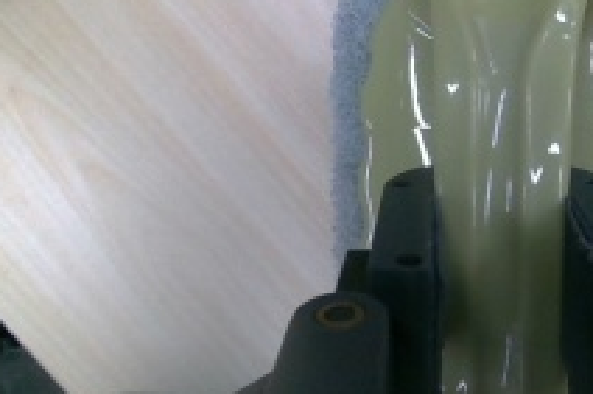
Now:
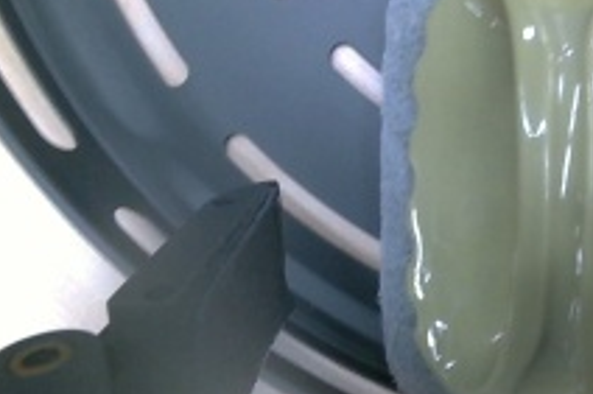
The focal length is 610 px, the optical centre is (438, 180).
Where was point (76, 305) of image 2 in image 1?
hidden
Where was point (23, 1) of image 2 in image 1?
out of view
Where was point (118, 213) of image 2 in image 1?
hidden
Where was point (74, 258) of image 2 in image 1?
hidden
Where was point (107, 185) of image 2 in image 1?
hidden
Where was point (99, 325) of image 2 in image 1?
hidden
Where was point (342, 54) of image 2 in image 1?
out of view
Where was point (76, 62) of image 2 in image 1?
out of view
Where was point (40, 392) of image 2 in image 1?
on the gripper
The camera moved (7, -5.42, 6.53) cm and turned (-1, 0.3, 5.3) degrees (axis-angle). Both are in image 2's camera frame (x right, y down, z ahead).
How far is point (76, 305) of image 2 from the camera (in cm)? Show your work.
Match in image 1: hidden, so can't triangulate
Depth ≈ 18.1 cm
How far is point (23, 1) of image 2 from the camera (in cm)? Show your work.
Match in image 1: out of view, so can't triangulate
Depth ≈ 17.4 cm
